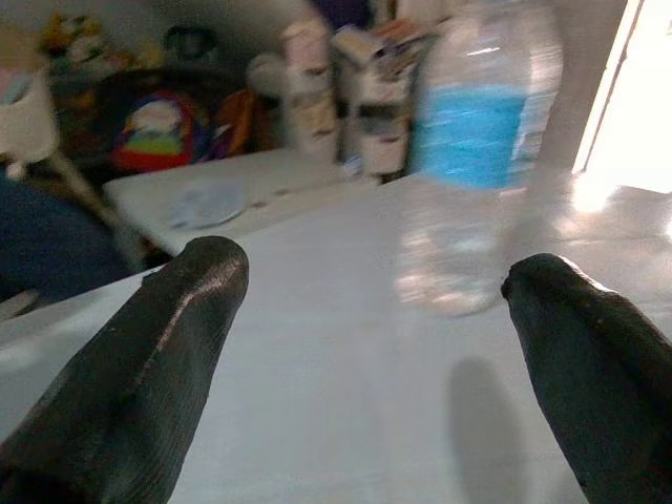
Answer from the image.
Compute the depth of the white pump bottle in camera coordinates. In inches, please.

not found

What's the distance to the point at column 348, row 484 from the camera position in inches?

6.8 in

In the actual world, the bottle seen at column 477, row 158 is how far from the point at column 455, row 330 in inches?

4.2 in

Which is farther from the spot the photo was taken from, the point at column 447, row 101 or the point at column 609, row 305?

the point at column 447, row 101

